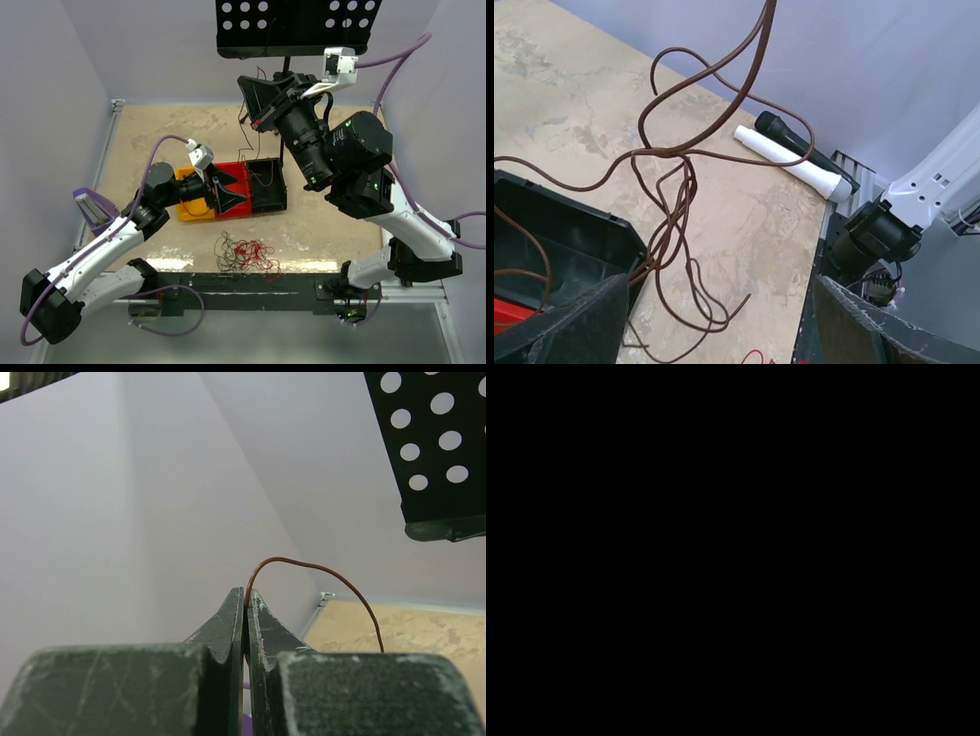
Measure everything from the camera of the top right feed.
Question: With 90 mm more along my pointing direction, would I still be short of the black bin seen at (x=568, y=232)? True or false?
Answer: true

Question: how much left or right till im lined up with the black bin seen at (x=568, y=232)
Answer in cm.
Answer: I'd say 17.8 cm to the left.

